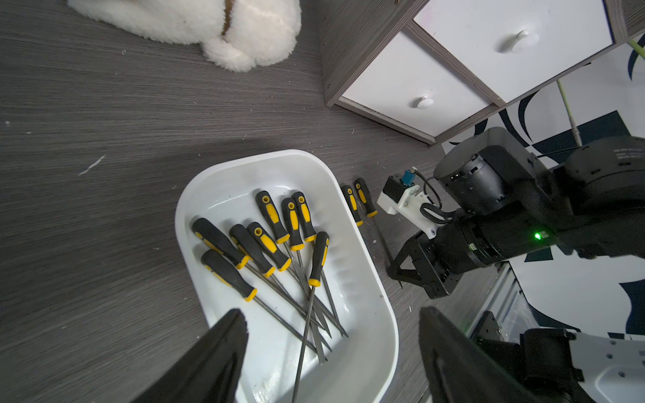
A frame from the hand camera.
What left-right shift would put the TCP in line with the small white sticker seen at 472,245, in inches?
Seen from the wrist camera, the small white sticker seen at 472,245 is offset from the fingertips by 6 in right.

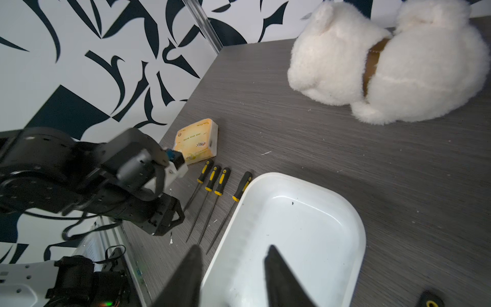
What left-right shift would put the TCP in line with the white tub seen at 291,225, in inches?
Seen from the wrist camera, the white tub seen at 291,225 is offset from the fingertips by 4 in right.

